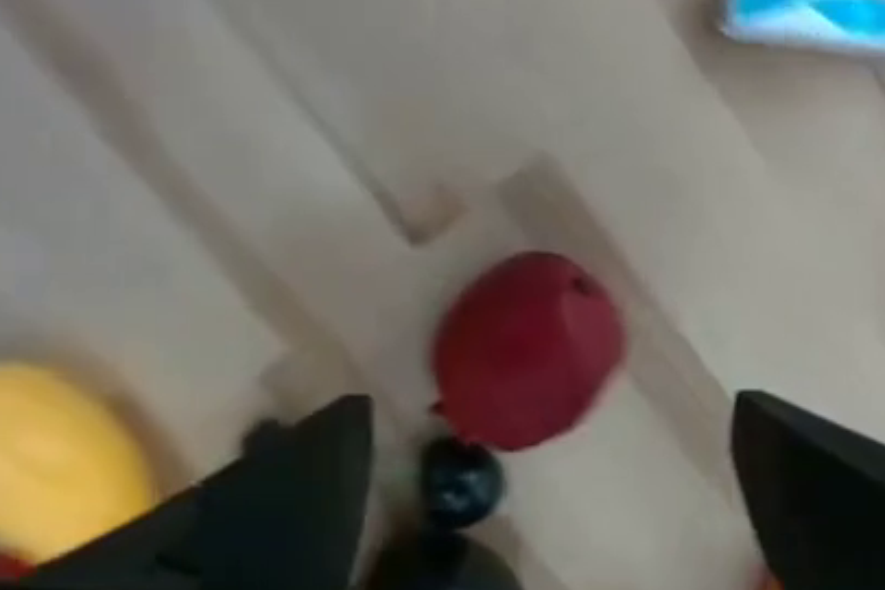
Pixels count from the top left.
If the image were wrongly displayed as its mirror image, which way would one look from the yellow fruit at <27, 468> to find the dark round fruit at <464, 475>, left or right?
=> left
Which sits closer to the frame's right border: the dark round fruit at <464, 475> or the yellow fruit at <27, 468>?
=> the dark round fruit
